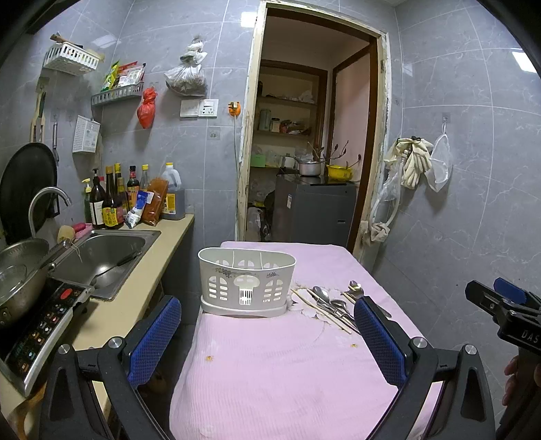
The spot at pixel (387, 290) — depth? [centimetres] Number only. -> 106.1
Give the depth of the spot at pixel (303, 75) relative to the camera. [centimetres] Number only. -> 195.7
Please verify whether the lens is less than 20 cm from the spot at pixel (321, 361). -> No
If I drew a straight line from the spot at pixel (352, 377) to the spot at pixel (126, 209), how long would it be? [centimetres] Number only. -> 102.4
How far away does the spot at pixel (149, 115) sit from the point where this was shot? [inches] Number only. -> 29.1
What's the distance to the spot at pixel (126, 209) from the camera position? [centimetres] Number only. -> 81.3
